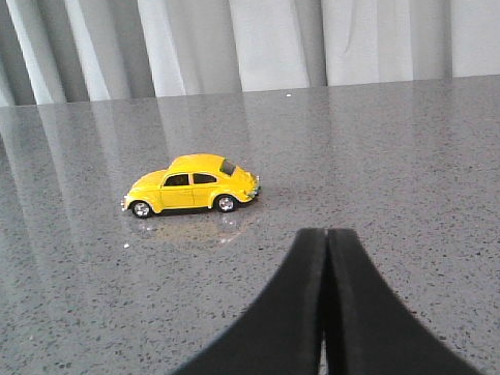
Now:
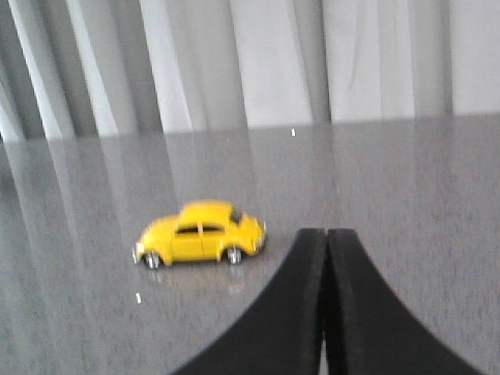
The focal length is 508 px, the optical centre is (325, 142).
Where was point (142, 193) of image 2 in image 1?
[133, 151]
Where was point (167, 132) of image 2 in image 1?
[159, 95]
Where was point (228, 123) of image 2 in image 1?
[222, 88]
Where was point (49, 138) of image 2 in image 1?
[39, 103]
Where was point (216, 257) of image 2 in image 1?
[207, 205]
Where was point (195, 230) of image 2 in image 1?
[185, 182]
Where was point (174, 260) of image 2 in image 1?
[164, 208]
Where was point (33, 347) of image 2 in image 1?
[16, 291]
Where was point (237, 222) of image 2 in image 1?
[229, 174]
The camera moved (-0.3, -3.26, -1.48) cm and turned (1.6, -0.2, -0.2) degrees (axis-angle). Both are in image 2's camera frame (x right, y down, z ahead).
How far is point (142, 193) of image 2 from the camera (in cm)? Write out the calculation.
In image 1: (133, 151)
Lens distortion: small
Corrected for the turn = (133, 151) rotated by (-1.6, 0.2, 0.2) degrees = (135, 165)
Disparity in y = 165 − 193 = -28 px
Pixels from centre = 165 − 142 = 23 px
Depth = (focal length × move down − pixels from centre × move ahead) ÷ disparity = (508 × (-3.26) − 23 × (-1.48)) ÷ (-28) = (-1656.08 − (-34.04)) ÷ (-28) = -1622.04 ÷ (-28) = 57.9 cm
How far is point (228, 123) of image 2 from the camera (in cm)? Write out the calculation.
In image 1: (222, 88)
Lens distortion: small
Corrected for the turn = (222, 88) rotated by (-1.6, 0.2, 0.2) degrees = (224, 102)
Disparity in y = 102 − 123 = -21 px
Pixels from centre = 102 − 142 = -40 px
Depth = (focal length × move down − pixels from centre × move ahead) ÷ disparity = (508 × (-3.26) − (-40) × (-1.48)) ÷ (-21) = (-1656.08 − 59.2) ÷ (-21) = -1715.28 ÷ (-21) = 81.7 cm
